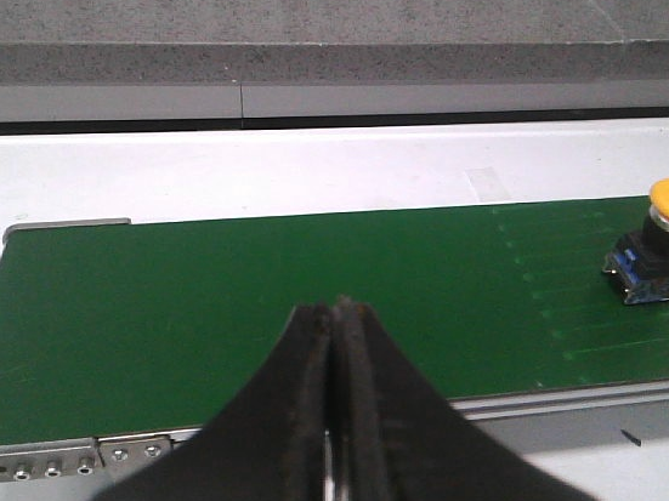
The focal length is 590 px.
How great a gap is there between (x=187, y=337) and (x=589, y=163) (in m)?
0.438

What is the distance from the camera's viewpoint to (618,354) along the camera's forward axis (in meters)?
0.344

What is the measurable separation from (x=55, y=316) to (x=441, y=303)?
0.735 ft

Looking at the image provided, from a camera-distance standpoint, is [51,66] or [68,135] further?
[68,135]

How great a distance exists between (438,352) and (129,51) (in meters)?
0.374

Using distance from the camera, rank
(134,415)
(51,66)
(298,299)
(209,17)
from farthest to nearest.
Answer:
(209,17), (51,66), (298,299), (134,415)

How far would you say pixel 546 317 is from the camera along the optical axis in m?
0.361

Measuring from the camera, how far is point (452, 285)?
0.375 m

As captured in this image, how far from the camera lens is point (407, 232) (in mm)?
406

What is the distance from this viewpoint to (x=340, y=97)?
58.7 centimetres

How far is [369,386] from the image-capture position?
0.253ft

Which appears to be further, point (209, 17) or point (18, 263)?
point (209, 17)

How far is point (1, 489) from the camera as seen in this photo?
0.342 m

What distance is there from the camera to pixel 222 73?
0.539m

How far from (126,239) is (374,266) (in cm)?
16.1

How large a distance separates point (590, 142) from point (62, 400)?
1.764 ft

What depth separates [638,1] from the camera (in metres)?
0.639

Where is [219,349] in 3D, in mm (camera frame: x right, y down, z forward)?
(-63, 54, 333)

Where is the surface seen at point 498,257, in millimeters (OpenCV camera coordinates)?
(108, 5, 394)

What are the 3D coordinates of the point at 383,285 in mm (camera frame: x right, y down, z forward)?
(30, 22, 372)

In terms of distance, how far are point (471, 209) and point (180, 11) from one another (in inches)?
13.41

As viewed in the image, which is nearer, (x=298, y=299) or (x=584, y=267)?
(x=298, y=299)

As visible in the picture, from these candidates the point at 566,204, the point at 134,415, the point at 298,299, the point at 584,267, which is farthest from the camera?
the point at 566,204
